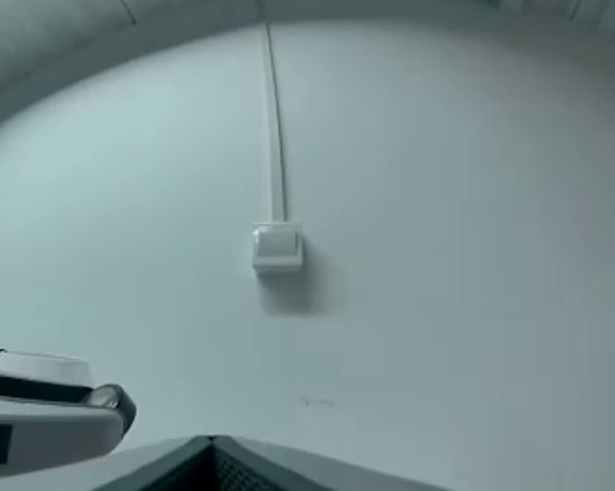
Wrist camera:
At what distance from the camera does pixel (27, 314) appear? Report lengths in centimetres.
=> 46.2
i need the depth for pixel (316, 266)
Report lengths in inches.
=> 20.9
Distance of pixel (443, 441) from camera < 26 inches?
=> Yes.
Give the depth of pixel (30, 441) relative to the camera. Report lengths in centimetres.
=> 6.0
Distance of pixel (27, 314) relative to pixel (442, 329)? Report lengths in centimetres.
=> 93.9
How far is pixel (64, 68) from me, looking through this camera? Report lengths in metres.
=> 0.931
